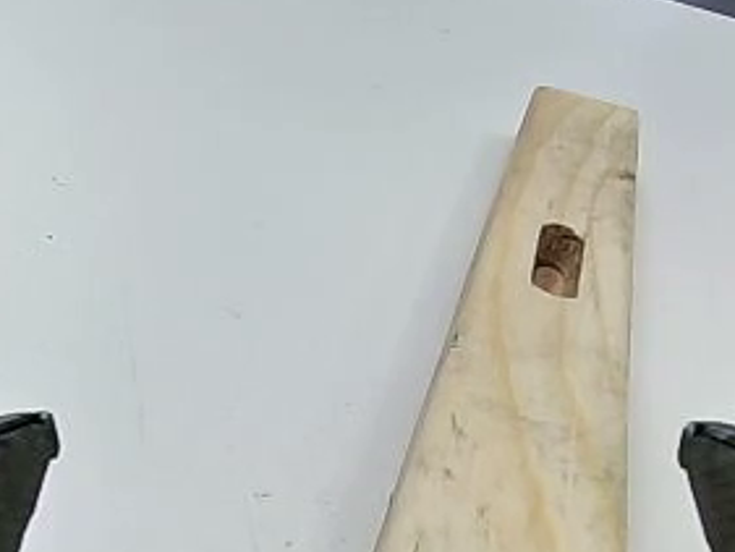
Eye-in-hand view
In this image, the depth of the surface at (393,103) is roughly 0.295 m.
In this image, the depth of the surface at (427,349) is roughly 0.190 m.
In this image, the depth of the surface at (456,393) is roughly 0.145 m.
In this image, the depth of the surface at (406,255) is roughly 0.222 m.
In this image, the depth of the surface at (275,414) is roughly 0.162 m.
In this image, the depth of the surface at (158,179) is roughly 0.220 m.
